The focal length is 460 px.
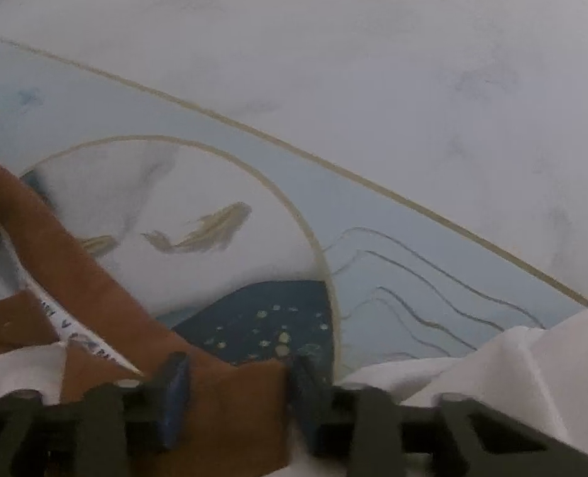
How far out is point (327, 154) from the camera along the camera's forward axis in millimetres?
249

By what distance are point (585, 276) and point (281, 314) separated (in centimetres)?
15.1

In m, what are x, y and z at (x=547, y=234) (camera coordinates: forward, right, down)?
(0.215, 0.128, -0.003)

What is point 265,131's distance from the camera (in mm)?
261

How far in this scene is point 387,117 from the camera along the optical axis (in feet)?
0.84

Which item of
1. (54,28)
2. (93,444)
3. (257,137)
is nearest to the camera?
(93,444)

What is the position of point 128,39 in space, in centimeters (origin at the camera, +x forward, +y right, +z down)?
(32.0, -12.0, -15.1)

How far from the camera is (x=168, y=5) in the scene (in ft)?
1.10

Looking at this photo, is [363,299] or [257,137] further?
[257,137]

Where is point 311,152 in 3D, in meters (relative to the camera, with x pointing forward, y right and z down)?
(0.250, 0.010, -0.045)

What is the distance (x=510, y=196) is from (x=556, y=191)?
29 millimetres

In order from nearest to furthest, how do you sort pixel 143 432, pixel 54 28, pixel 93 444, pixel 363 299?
1. pixel 93 444
2. pixel 143 432
3. pixel 363 299
4. pixel 54 28

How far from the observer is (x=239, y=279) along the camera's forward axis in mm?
220

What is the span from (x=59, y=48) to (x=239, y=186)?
0.727 ft

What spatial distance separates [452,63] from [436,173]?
8.9cm

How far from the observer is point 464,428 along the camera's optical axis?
78 mm

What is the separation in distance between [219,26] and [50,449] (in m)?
0.31

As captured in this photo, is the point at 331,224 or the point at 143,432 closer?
the point at 143,432

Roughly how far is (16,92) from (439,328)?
0.34 meters

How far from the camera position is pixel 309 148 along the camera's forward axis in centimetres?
25.2

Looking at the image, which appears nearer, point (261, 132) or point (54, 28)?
point (261, 132)

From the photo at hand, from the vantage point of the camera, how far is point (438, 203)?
22.9cm

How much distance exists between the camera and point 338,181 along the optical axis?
240mm
